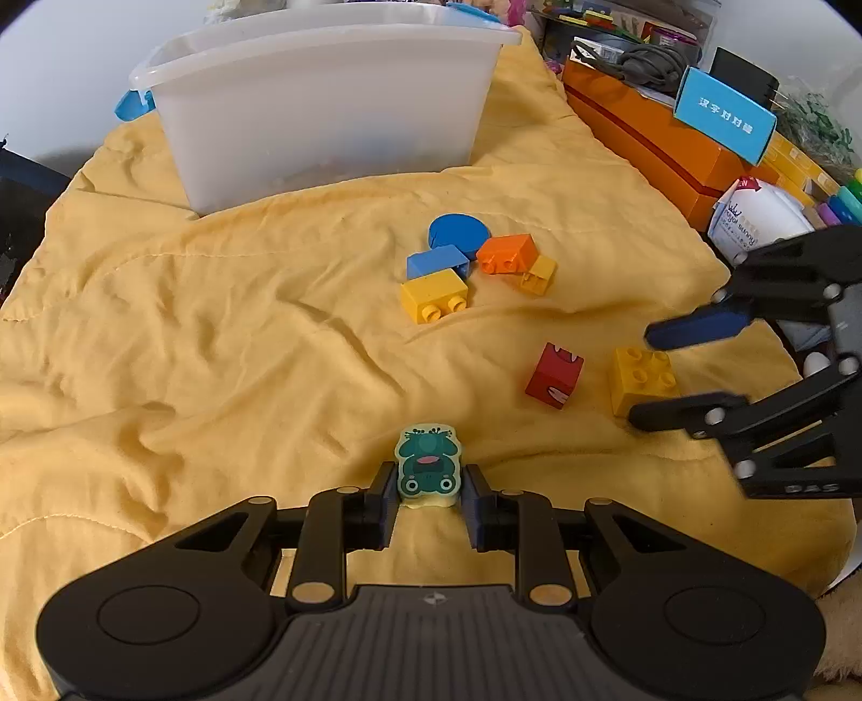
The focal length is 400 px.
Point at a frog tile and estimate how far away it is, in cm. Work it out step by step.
Pixel: (427, 467)
Edges: (428, 424), (429, 505)
Size in the image = √((429 - 428)² + (505 - 424)²) = 81 px
Real size ≈ 2.9 cm
Depth = focal length · real size / size in the image = 400 · 2.9 / 81 = 14.3 cm
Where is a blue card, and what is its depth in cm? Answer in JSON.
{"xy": [725, 122], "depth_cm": 22.7}
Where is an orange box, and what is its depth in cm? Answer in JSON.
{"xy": [647, 135], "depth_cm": 32.0}
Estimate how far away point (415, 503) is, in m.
0.137
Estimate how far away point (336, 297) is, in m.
0.209
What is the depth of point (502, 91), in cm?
38.1
